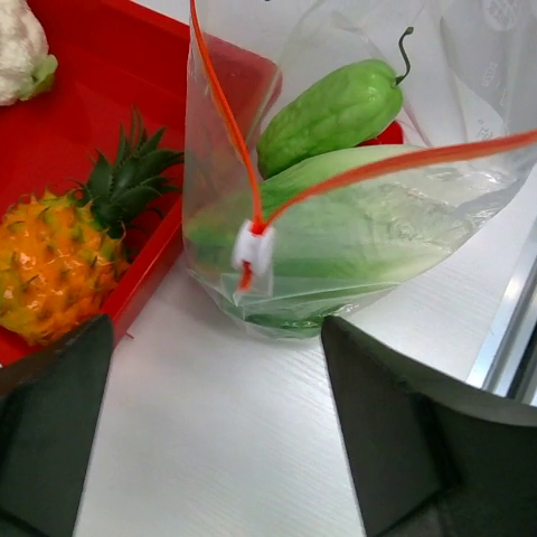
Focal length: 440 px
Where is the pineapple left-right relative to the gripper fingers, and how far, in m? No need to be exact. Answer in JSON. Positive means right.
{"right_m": -0.12}
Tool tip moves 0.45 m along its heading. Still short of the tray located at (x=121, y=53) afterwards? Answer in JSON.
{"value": false}
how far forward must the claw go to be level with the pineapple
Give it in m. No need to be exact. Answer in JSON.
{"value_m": 0.10}
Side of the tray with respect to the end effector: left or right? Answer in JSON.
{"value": "left"}
